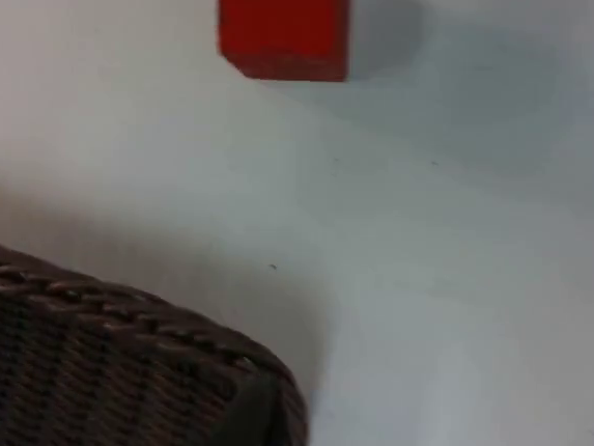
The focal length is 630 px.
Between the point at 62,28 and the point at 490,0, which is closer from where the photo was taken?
the point at 490,0

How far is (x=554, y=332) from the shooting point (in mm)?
280

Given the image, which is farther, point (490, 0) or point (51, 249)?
point (51, 249)

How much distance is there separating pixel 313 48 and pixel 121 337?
135mm

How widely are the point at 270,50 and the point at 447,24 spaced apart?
0.295 ft

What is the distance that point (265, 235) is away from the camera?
30.3 centimetres

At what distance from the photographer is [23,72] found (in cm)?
32.6

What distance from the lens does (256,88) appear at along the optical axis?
0.31m

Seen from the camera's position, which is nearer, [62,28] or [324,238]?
[324,238]

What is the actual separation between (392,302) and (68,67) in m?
0.20

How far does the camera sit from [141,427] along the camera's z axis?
0.987 feet

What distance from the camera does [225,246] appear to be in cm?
30.6

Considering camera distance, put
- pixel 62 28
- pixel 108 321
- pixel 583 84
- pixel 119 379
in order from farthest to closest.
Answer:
pixel 62 28, pixel 119 379, pixel 583 84, pixel 108 321

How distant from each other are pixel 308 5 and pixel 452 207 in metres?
0.11

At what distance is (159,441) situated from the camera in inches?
11.76

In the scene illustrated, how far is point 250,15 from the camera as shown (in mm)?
257

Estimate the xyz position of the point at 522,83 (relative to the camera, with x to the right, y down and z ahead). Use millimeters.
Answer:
(101, -63, 286)

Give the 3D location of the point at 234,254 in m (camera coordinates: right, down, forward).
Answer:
(-0.030, 0.015, 0.306)

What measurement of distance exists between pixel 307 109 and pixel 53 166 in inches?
5.15

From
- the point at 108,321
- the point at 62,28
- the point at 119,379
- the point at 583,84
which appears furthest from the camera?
the point at 62,28

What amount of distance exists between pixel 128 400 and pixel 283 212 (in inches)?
4.59

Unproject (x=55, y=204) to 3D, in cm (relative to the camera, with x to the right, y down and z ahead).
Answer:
(-12.1, -0.9, 32.1)

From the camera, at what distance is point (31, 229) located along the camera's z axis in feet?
1.06
